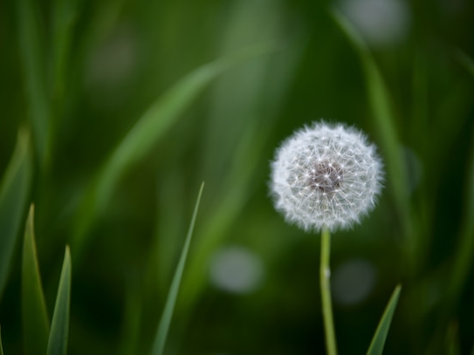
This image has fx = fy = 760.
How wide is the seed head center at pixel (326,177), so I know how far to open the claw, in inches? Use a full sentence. A gripper closing on the seed head center at pixel (326,177) needs an opening of about 0.5 in.
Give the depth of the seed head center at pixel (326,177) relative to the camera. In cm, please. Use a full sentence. In this image, the depth of the seed head center at pixel (326,177) is roughly 29.3 cm.
